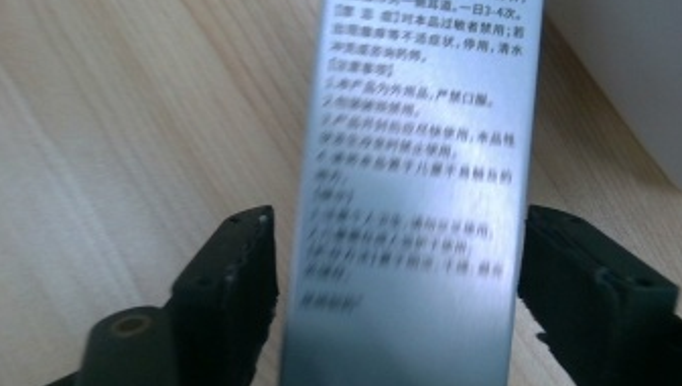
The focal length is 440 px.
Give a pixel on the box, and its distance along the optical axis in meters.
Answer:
(419, 151), 0.089 meters

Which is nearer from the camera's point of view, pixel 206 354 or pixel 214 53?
pixel 206 354

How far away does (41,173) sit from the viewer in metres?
0.164

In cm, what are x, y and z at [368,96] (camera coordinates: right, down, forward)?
(0.6, -2.0, 9.0)

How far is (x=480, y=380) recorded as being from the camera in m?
0.077

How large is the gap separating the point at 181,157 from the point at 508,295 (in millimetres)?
124

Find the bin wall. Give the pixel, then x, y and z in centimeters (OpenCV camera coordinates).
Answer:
(680, 68), at (9.1, -3.3, 11.4)

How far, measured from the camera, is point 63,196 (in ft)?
0.533

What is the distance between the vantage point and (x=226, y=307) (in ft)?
0.226

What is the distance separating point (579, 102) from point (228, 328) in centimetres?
14.5

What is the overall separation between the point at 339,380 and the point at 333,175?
37 millimetres

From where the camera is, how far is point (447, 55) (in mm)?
91

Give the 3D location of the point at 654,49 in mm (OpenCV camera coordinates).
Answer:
(87, -40, 119)

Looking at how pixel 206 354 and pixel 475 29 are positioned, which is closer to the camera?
pixel 206 354

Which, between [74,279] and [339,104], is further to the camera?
[74,279]

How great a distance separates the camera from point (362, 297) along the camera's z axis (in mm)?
87

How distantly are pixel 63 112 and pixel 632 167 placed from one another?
206 millimetres

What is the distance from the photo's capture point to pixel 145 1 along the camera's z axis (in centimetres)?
16.7

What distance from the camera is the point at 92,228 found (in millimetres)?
161
